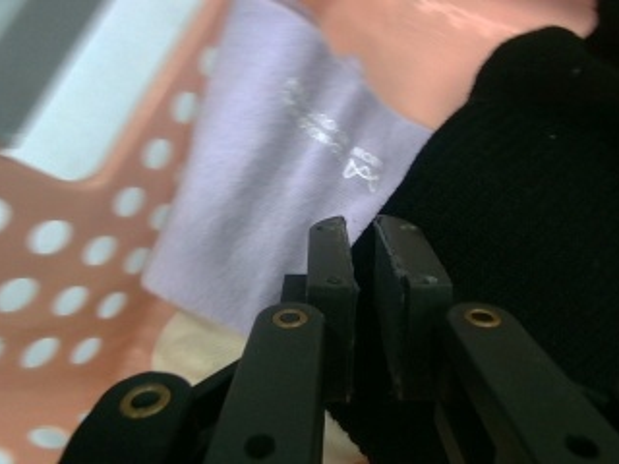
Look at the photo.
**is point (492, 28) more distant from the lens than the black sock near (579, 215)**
yep

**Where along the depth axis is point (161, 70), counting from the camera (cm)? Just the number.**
10.4

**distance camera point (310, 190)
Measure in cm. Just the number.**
11.0

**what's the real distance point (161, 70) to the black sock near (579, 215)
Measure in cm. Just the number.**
10.9

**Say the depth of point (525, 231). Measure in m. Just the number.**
0.101

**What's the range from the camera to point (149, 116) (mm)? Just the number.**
106

